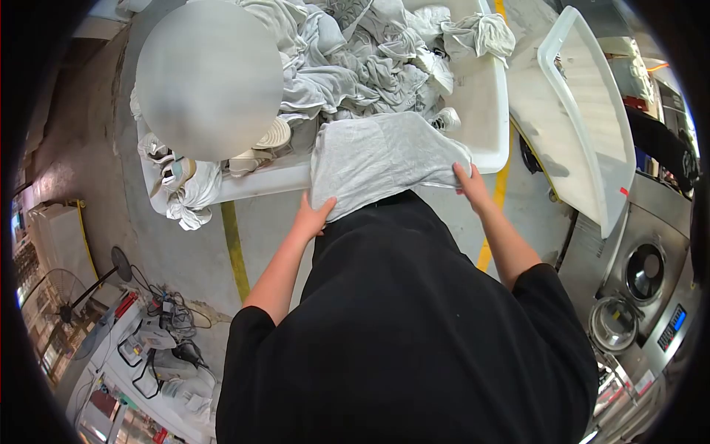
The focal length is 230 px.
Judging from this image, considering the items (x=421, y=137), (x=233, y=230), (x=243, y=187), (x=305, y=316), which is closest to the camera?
(x=305, y=316)

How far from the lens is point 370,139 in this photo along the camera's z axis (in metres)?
0.558

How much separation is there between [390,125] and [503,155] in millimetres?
416

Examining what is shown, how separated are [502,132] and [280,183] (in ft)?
2.460

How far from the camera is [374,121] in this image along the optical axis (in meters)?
0.575

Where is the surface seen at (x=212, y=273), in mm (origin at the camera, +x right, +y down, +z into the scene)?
(-1212, 340, 1545)

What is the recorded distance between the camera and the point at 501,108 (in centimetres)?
57.5

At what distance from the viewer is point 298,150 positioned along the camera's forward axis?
92.9cm

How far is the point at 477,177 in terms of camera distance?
535mm

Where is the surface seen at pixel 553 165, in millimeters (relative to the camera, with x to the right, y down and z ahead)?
(1339, -461, 1128)

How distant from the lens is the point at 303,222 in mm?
517

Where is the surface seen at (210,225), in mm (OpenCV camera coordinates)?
(-1122, -41, 1415)

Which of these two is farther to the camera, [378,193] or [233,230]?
[233,230]

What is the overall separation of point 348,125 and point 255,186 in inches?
13.42

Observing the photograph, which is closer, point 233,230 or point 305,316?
point 305,316

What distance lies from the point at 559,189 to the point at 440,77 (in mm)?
1312

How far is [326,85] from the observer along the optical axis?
61.8 centimetres

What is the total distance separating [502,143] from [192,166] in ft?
3.179

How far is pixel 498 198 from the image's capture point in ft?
4.748

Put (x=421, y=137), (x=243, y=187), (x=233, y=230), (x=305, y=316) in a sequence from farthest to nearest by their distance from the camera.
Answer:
(x=233, y=230), (x=243, y=187), (x=421, y=137), (x=305, y=316)

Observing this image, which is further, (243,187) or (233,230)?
(233,230)

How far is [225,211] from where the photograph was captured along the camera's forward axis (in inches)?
55.09

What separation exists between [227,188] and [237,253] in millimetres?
1122
